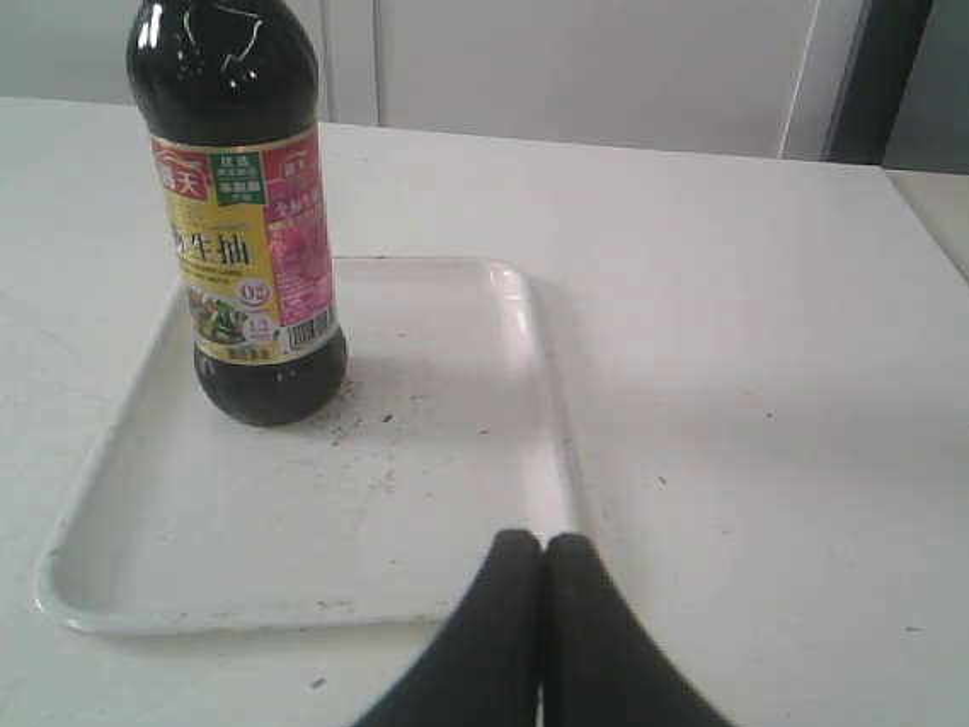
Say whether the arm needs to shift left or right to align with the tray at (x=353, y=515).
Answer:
Left.
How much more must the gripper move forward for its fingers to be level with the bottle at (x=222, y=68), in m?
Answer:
Approximately 0.207 m.
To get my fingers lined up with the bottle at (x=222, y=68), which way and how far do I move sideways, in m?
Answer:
0.107 m left.
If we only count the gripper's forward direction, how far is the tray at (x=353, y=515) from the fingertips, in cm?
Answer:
Approximately 20.1 cm.
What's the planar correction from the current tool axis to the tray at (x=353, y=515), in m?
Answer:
0.075 m left, 0.103 m down.
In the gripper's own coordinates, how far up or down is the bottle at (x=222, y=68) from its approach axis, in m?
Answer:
0.068 m up.
